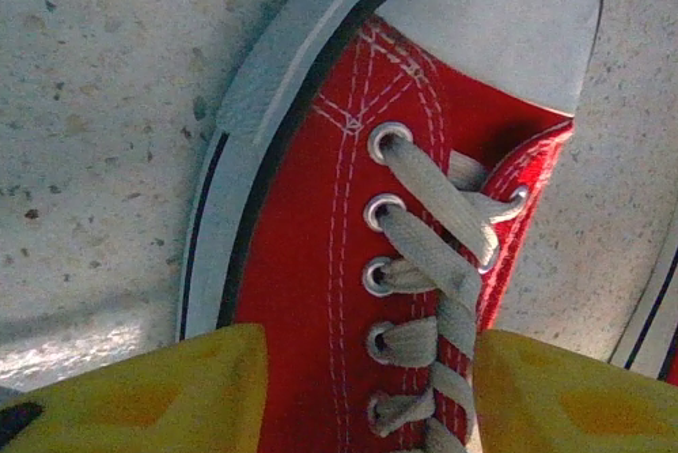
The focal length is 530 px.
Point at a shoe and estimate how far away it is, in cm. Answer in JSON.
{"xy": [394, 119], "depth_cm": 11.1}
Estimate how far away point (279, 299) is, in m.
0.12
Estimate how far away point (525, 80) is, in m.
0.12
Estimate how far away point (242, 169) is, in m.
0.11
